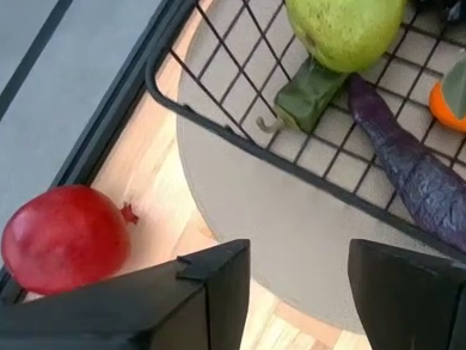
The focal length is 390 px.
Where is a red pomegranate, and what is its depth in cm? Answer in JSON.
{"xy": [66, 239], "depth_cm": 24.9}
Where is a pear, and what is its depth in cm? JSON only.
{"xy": [344, 19], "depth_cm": 23.2}
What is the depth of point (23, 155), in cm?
138.6
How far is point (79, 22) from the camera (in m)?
1.54
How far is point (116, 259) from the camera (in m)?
0.27
